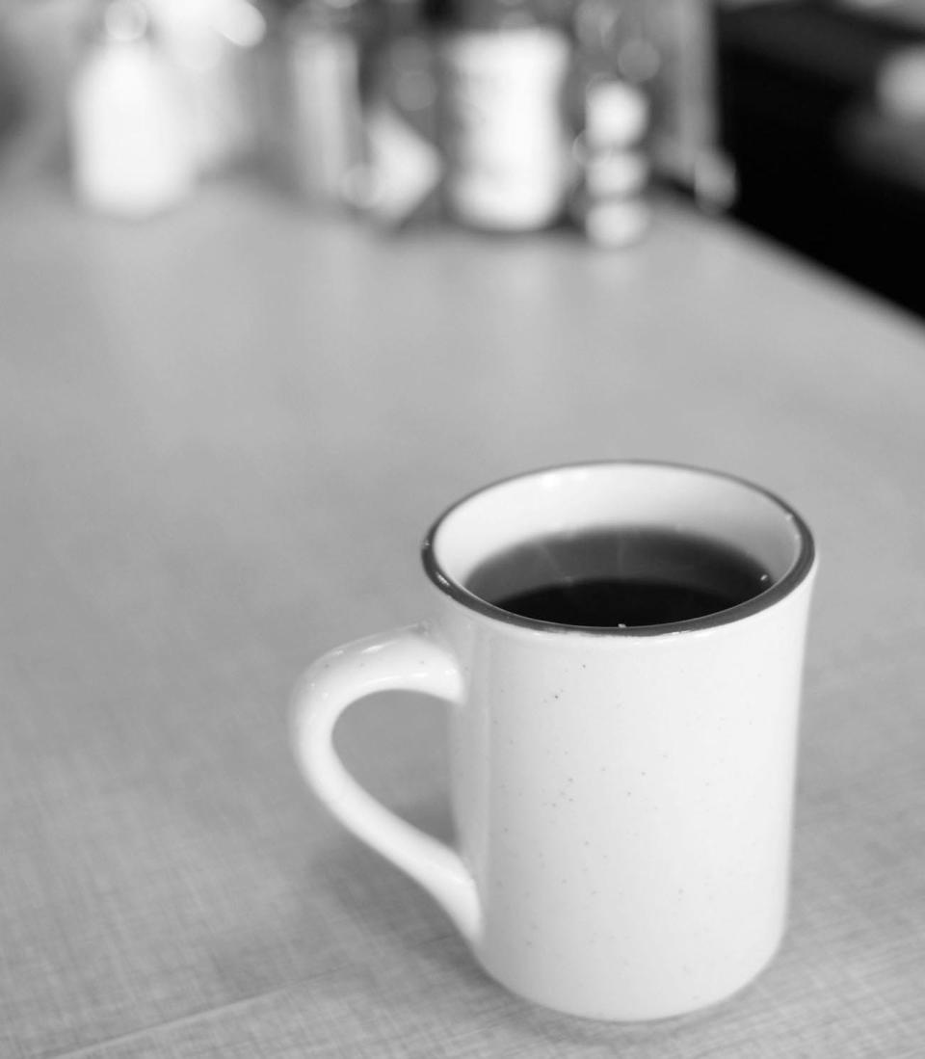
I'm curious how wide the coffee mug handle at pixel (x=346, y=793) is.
I'd put it at 3.8 cm.

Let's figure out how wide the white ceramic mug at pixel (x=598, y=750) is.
Close to 10.7 cm.

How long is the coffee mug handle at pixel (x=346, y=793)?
Roughly 6.9 cm at its longest.

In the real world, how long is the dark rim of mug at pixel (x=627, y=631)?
8.3 cm.

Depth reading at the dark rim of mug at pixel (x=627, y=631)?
It's 48.7 cm away.

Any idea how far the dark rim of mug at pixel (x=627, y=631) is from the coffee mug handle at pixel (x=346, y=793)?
The distance is about 7.6 cm.

